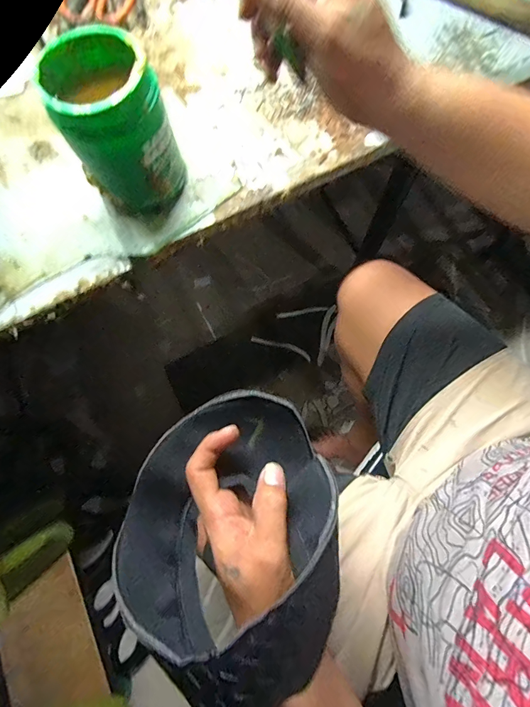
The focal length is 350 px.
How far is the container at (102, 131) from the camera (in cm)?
33.8
